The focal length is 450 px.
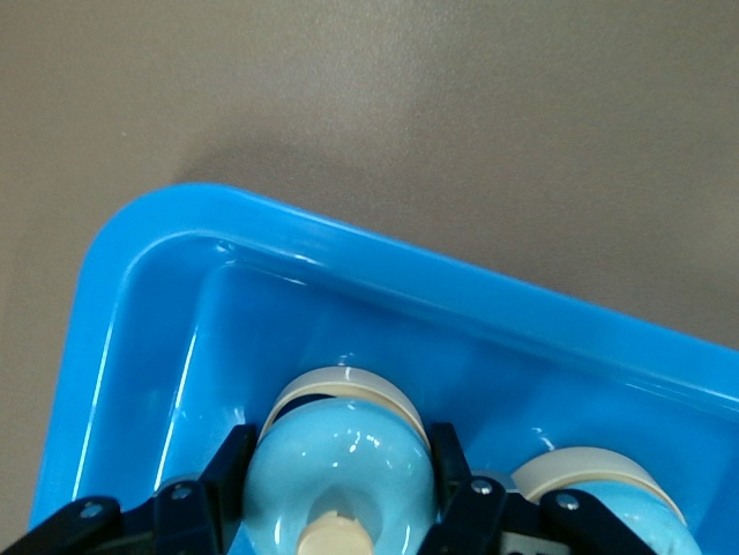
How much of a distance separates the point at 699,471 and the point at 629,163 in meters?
0.11

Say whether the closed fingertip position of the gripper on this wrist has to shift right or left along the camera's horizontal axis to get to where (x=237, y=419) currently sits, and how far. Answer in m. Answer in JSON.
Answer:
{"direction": "left", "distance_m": 0.036}

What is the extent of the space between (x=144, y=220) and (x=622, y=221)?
14.3 centimetres

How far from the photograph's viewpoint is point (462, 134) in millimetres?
140

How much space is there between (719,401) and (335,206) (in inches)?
4.98

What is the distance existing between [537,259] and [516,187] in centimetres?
2.5

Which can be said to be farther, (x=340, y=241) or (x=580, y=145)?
(x=580, y=145)

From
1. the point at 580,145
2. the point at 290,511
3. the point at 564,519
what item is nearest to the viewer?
the point at 564,519

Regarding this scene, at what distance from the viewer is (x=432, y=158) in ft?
0.47

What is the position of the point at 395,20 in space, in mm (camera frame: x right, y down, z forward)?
(7, -79, 135)

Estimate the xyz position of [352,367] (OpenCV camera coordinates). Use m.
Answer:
(-0.007, 0.030, 0.151)

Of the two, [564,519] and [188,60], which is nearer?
[564,519]

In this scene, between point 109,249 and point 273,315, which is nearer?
point 109,249

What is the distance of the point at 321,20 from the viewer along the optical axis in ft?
0.44

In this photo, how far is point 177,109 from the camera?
0.14 meters

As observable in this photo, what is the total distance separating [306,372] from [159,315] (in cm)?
4.9

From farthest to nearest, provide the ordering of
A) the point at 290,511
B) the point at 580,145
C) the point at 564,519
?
the point at 580,145 > the point at 290,511 > the point at 564,519

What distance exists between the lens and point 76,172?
0.15 metres

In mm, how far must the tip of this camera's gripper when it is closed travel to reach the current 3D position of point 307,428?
45

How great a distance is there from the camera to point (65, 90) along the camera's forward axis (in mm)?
141

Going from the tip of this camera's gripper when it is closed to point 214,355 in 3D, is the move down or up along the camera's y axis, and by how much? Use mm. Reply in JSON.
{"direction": "up", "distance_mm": 34}

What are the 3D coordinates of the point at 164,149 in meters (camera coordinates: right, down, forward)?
(-0.067, -0.042, 0.143)

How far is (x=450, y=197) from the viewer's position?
144 millimetres

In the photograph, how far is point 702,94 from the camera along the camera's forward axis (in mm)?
136

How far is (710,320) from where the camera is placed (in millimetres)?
149

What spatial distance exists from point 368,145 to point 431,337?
0.215 ft

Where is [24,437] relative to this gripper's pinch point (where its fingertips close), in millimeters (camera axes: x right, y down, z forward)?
(-118, -1, 0)
